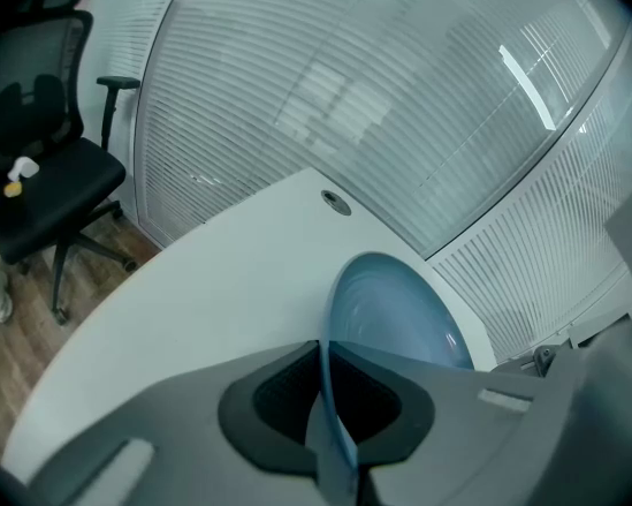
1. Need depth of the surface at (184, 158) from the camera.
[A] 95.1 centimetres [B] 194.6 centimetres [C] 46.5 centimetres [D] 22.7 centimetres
C
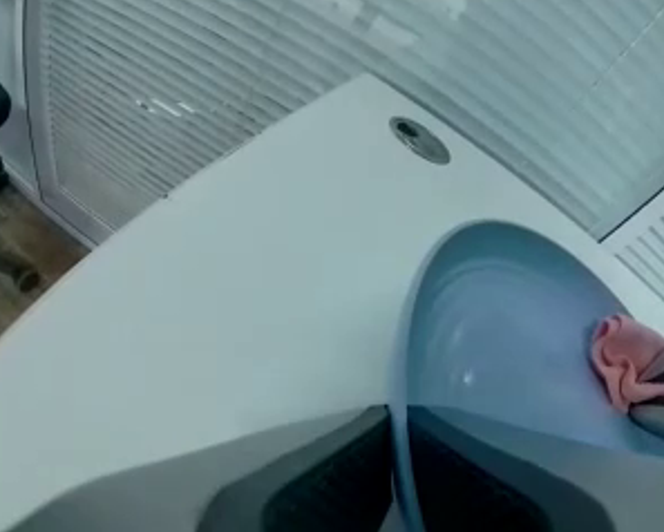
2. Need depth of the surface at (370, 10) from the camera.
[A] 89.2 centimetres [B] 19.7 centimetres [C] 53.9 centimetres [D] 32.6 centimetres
D
